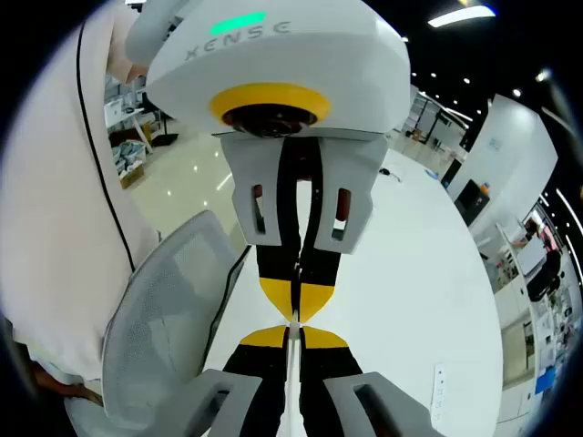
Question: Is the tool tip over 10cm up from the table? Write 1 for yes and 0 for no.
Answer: 1.

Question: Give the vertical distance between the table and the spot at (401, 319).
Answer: Approx. 0.0cm.

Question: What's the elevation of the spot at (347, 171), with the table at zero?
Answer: Approx. 36.1cm.

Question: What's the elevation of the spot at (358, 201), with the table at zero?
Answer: Approx. 35.1cm.

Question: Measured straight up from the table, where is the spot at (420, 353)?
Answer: Approx. 0.0cm.

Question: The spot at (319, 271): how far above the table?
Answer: Approx. 30.8cm.

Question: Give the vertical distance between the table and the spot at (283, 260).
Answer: Approx. 30.7cm.

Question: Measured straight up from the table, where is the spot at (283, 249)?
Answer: Approx. 31.2cm.

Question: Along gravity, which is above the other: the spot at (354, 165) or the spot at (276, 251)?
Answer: The spot at (354, 165).

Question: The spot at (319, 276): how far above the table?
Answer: Approx. 30.5cm.

